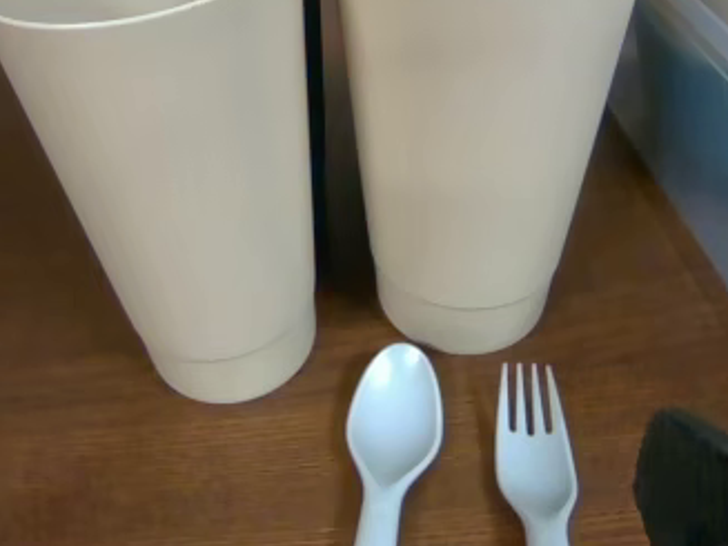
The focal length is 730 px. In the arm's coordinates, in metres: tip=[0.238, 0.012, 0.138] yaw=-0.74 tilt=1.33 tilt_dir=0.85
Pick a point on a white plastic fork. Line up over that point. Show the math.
White plastic fork: at (533, 449)
Going straight down, the gripper lands: below the picture
Gap right in the picture ≈ 0.066 m
Gap up in the picture ≈ 0.082 m
Picture right, in the arm's axes = (cos(yaw), sin(yaw)) = (cos(-0.74), sin(-0.74)) = (0.738, -0.674)
Picture up, in the arm's axes = (-sin(yaw), cos(yaw)) = (0.674, 0.738)
Move = gap right × picture right + gap up × picture up = 0.066 × (0.738, -0.674) + 0.082 × (0.674, 0.738) = (0.104, 0.016) m
Goal = tip + move = (0.238, 0.012) + (0.104, 0.016) = (0.342, 0.028) m
Length of the move = √(0.104² + 0.016²) = 0.105 m
Lined up before the move (within 0.02 m)? 0.105 ≥ 0.02, so no
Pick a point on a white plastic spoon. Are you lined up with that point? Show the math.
White plastic spoon: at (395, 415)
Going straight down, the gripper lands: below the picture
Gap right in the picture ≈ 0.021 m
Gap up in the picture ≈ 0.096 m
Picture right, in the arm's axes = (cos(yaw), sin(yaw)) = (cos(-0.74), sin(-0.74)) = (0.738, -0.674)
Picture up, in the arm's axes = (-sin(yaw), cos(yaw)) = (0.674, 0.738)
Move = gap right × picture right + gap up × picture up = 0.021 × (0.738, -0.674) + 0.096 × (0.674, 0.738) = (0.080, 0.057) m
Goal = tip + move = (0.238, 0.012) + (0.080, 0.057) = (0.318, 0.069) m
Length of the move = √(0.080² + 0.057²) = 0.098 m
Lined up (within 0.02 m)? 0.098 ≥ 0.02, so no
